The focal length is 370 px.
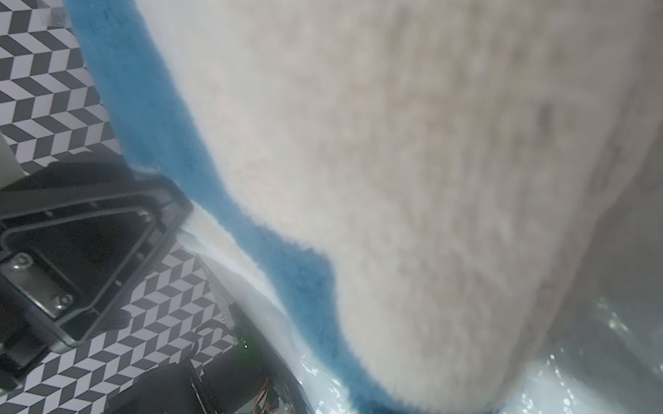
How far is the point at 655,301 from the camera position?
0.061 metres

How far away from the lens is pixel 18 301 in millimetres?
165

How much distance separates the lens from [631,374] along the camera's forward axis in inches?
2.84

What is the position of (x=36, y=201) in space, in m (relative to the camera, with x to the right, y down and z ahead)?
(-0.116, -0.003, 0.157)

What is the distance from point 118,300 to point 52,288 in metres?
0.024

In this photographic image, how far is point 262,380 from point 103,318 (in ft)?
0.988

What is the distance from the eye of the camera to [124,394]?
412mm

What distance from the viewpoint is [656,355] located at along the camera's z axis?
0.217 ft

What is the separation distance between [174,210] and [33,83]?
0.563 meters

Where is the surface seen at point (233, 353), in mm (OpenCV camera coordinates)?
(-110, 155, 449)

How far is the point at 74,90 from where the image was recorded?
0.590m

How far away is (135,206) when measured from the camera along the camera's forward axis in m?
0.165

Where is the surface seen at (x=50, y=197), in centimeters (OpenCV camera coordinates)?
(-11.2, -0.4, 15.8)

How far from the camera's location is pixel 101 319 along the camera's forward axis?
0.571ft

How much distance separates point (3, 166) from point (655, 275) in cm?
23.4

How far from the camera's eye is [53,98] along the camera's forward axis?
0.582 meters
